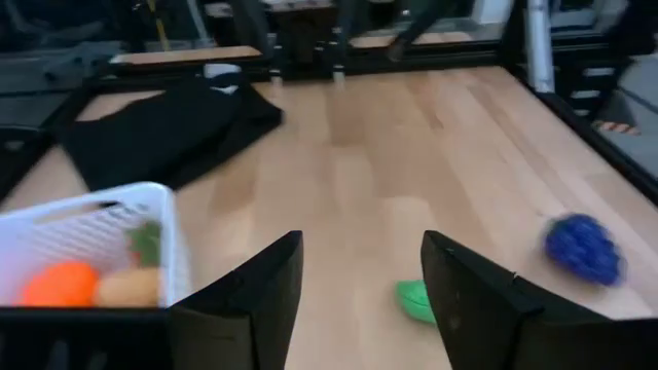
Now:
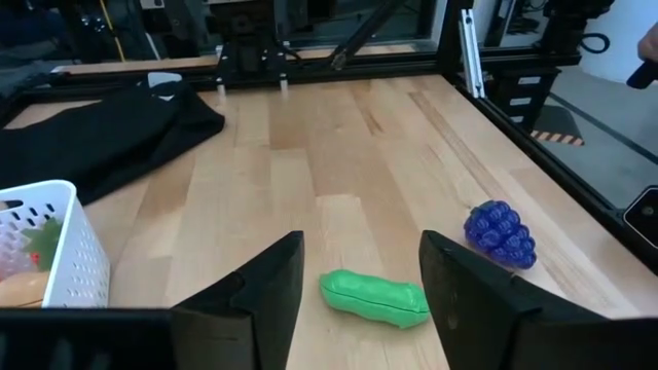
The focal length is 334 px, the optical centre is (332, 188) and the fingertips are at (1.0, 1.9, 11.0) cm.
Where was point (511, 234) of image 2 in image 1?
[596, 250]
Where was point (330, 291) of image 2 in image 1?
[410, 300]
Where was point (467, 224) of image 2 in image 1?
[548, 237]
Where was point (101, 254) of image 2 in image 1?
[186, 252]
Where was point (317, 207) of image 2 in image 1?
[384, 209]
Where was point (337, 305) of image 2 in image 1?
[419, 315]
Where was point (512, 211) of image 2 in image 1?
[598, 225]
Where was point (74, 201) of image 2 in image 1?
[170, 206]
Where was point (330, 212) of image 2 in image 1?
[398, 215]
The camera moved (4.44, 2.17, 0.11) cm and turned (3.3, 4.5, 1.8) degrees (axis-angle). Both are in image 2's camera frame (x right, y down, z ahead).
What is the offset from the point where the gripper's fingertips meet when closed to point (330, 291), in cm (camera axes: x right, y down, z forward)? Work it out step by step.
Match in image 1: (410, 300)
Lens distortion: small
Without the rotation = (410, 300) rotated by (-3.3, -4.5, -1.8) degrees = (388, 318)
Shift in x = 388 − 330 = 58 px
Pixels from centre = 388 − 332 = 56 px
Depth = (focal length × move right − pixels from centre × move ahead) ÷ shift = (334 × 4.44 − 56 × 0.11) ÷ 58 = (1482.96 − 6.16) ÷ 58 = 1476.8 ÷ 58 = 25.5 cm
Right of the camera = (x − centre x) × depth ÷ focal length = (330 − 332) × 25.5 ÷ 334 = -0.2 cm
Down from the camera = (y − centre y) × depth ÷ focal length = (291 − 188) × 25.5 ÷ 334 = 7.9 cm
Offset = (right, down, depth) − fingertips = (-0.2, 7.9, 25.5) − (1.0, 1.9, 11.0) = (-1.2, 6.0, 14.5) cm
Between the fingers? no
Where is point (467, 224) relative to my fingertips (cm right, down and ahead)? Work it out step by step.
Match in image 1: (548, 237)
Lens distortion: small
Without the rotation = (548, 237) rotated by (-3.3, -4.5, -1.8) degrees = (516, 248)
Shift in x = 516 − 467 = 49 px
Pixels from centre = 516 − 332 = 184 px
Depth = (focal length × move right − pixels from centre × move ahead) ÷ shift = (334 × 4.44 − 184 × 0.11) ÷ 49 = (1482.96 − 20.24) ÷ 49 = 1462.72 ÷ 49 = 29.9 cm
Right of the camera = (x − centre x) × depth ÷ focal length = (467 − 332) × 29.9 ÷ 334 = 12.1 cm
Down from the camera = (y − centre y) × depth ÷ focal length = (224 − 188) × 29.9 ÷ 334 = 3.2 cm
Offset = (right, down, depth) − fingertips = (12.1, 3.2, 29.9) − (1.0, 1.9, 11.0) = (11.1, 1.3, 18.9) cm
Between the fingers? no
